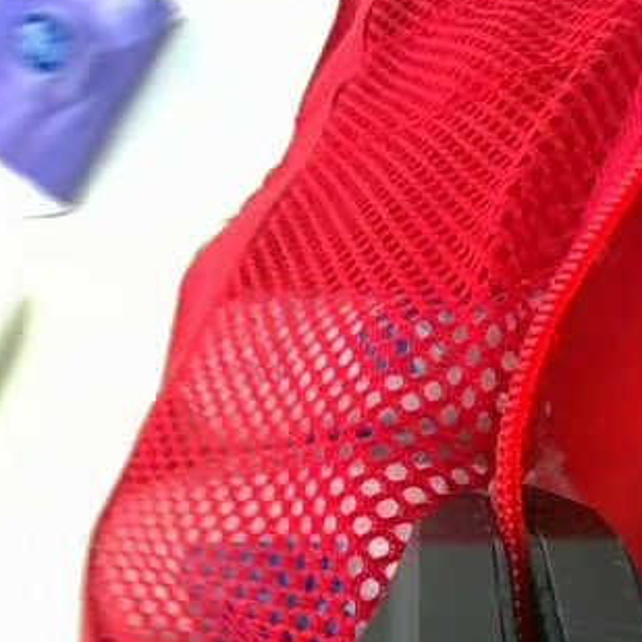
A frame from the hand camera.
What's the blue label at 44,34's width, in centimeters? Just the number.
2.2

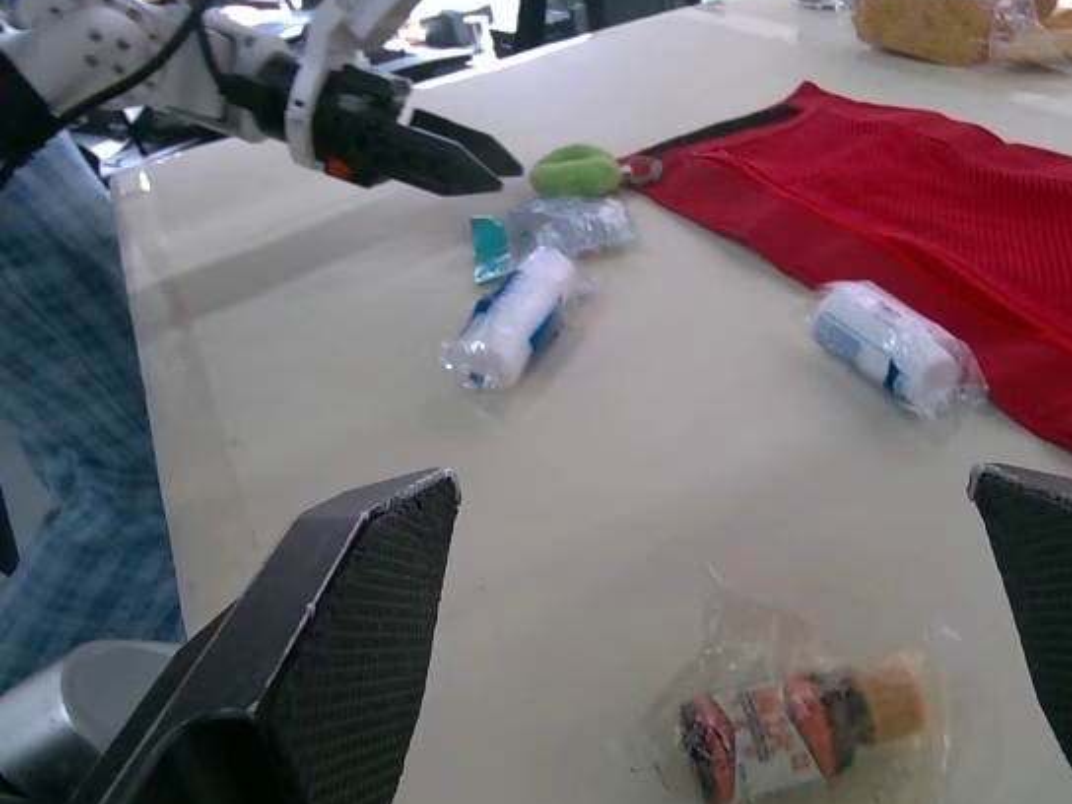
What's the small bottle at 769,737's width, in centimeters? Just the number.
2.7

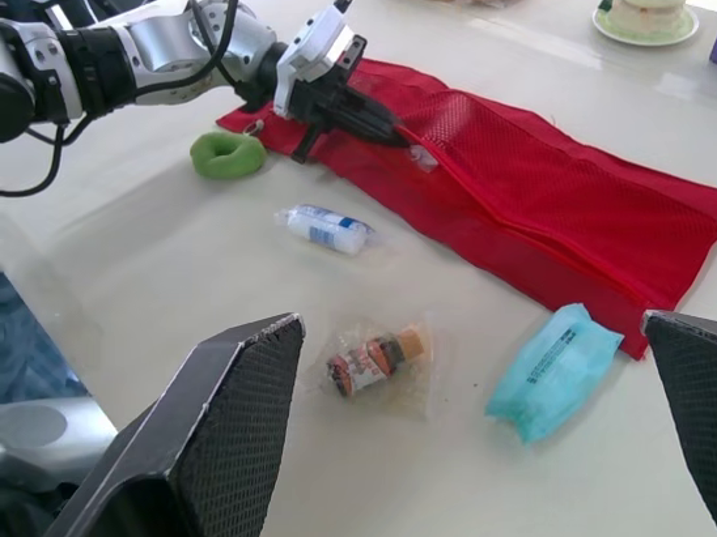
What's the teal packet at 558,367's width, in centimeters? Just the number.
5.1

